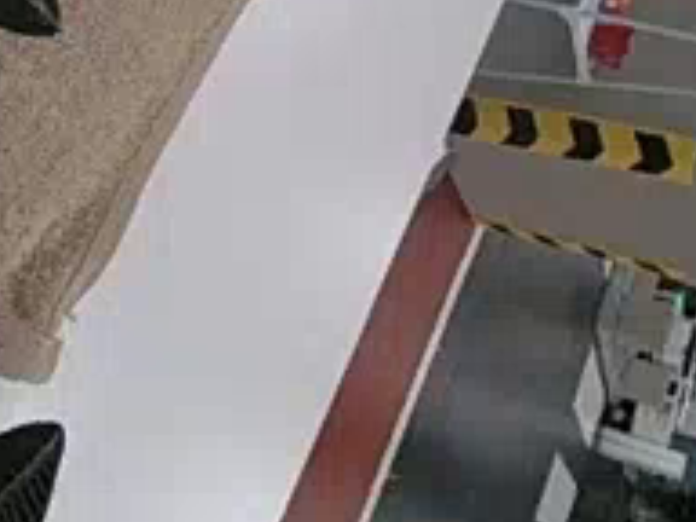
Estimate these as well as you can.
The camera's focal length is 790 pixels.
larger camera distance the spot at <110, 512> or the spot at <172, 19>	spot at <110, 512>
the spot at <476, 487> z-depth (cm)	428
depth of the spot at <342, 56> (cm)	36
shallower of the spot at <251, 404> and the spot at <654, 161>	spot at <251, 404>
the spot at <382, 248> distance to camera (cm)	46
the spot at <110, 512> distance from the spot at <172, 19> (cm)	19
